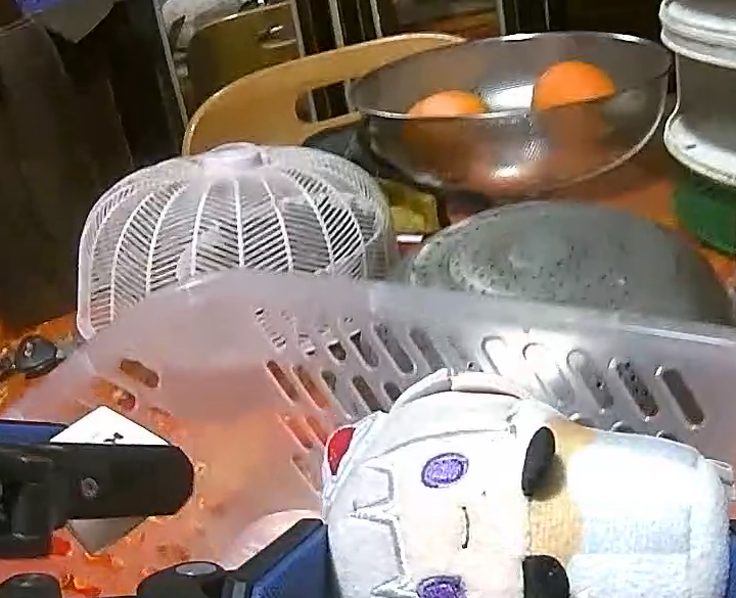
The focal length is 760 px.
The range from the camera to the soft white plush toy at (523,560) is 4.4 in.
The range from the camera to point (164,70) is 41.8 in.
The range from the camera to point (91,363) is 12.1 in.
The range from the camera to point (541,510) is 4.6 in.
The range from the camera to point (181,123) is 44.4 in.
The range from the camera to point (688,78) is 19.6 in.
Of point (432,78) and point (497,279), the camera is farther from point (432,78).
